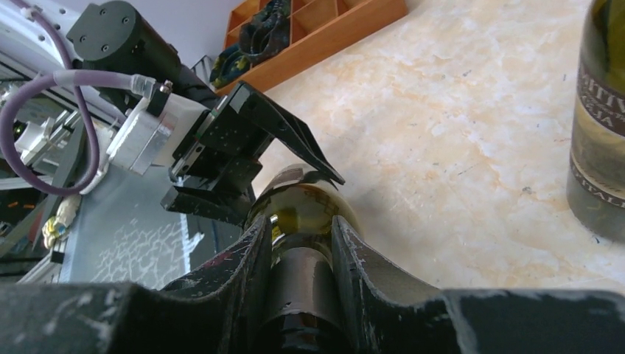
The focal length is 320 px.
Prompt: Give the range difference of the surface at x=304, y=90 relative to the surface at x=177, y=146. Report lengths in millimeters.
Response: 261 mm.

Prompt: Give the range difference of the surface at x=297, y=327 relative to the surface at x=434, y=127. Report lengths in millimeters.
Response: -265 mm.

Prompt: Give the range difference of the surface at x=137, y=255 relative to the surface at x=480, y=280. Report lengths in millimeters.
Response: 295 mm.

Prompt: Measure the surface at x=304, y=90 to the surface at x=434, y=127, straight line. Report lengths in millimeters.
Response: 233 mm.

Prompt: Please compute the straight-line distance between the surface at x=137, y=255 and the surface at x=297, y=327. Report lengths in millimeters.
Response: 572 mm.

